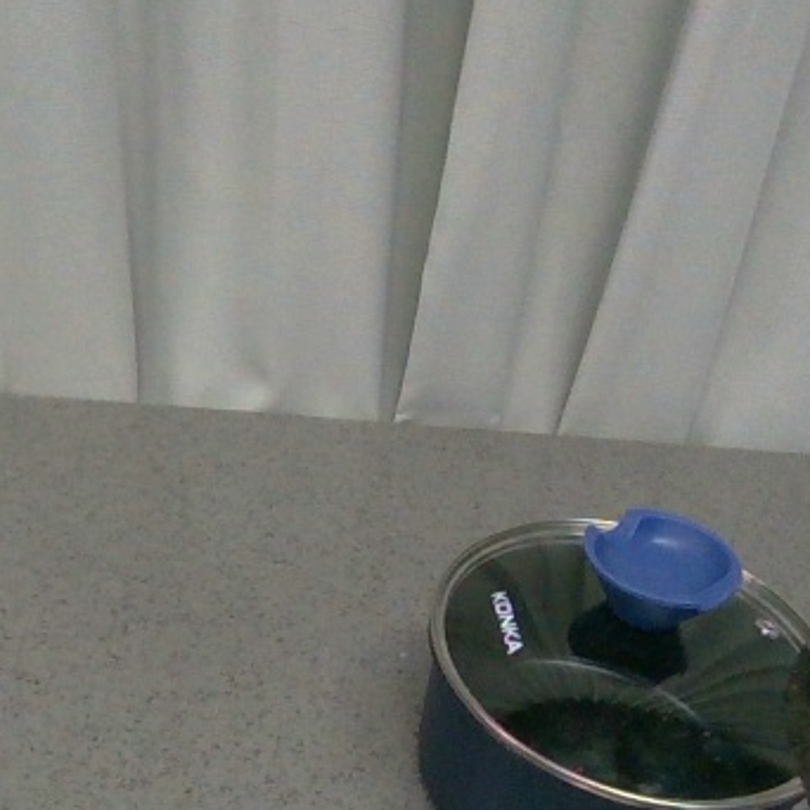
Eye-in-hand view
How should I move — left/right, up/down — so the gripper aims at the pot at (557, 806) in cm?
right 8.8 centimeters; down 20.7 centimeters
The pot at (557, 806) — depth in cm?
~35.1 centimeters
